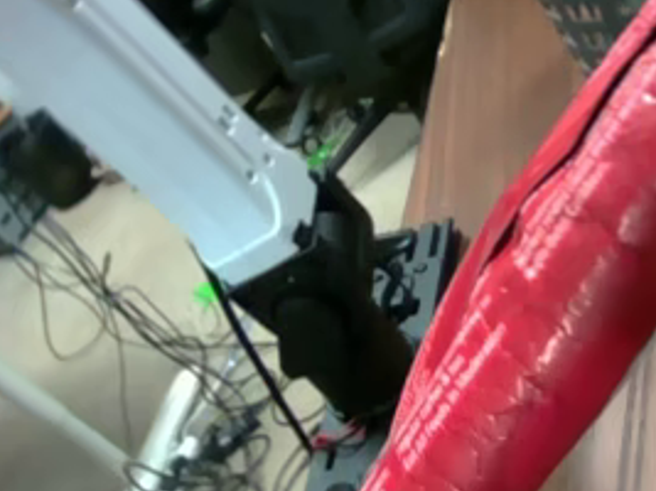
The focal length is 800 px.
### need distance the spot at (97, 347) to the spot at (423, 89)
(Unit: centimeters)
about 120.6 cm

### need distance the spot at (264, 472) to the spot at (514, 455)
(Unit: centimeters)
about 168.9 cm

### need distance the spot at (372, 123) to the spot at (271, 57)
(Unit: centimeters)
about 48.2 cm

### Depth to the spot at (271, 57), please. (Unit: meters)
about 2.503 m

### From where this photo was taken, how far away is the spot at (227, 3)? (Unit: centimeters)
about 223.1 cm

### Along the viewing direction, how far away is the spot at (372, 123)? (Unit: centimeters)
about 221.6 cm

